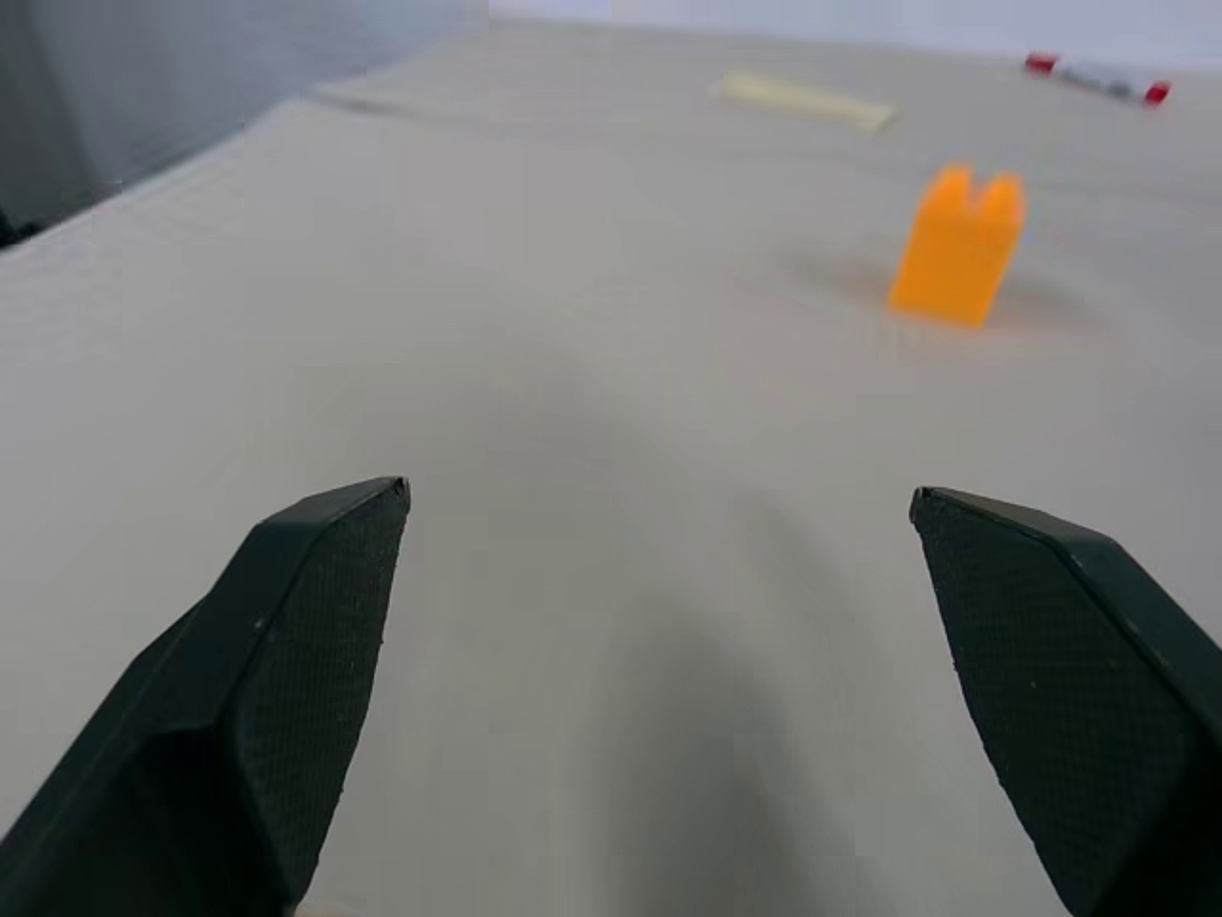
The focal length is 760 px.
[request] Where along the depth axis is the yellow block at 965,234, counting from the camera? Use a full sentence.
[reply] The estimated depth of the yellow block at 965,234 from the camera is 23.4 centimetres.
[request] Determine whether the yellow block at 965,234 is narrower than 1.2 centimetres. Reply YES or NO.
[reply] NO
